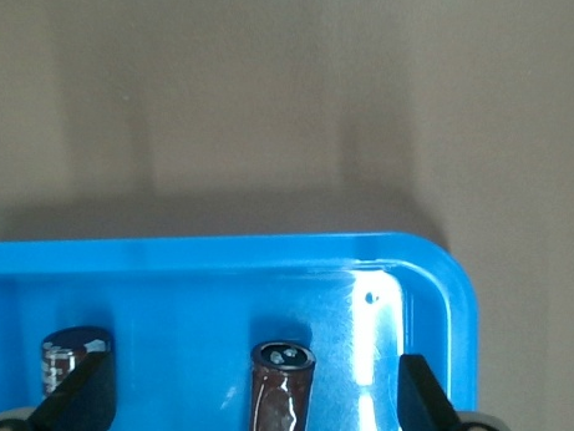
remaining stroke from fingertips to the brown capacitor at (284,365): 0.041 metres.
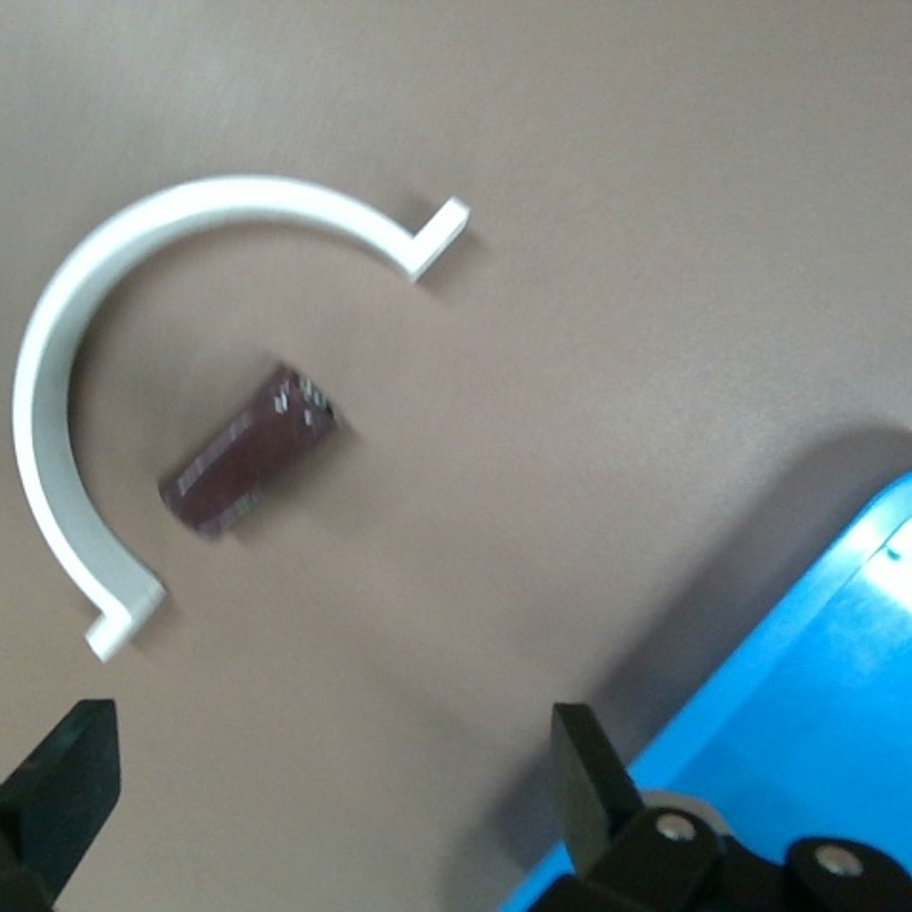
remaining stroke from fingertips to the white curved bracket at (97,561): 0.101 metres.
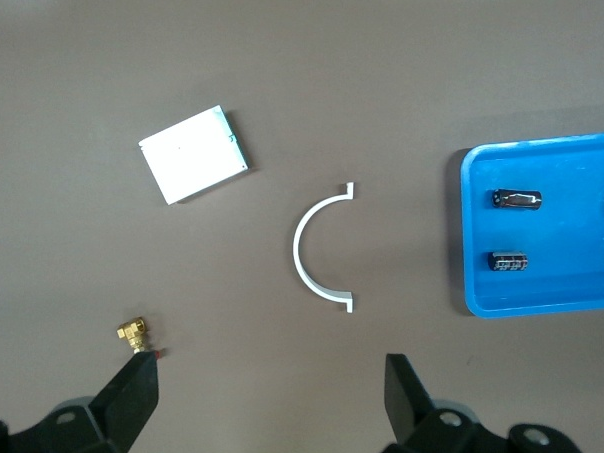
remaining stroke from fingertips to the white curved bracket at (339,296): 0.430 metres.
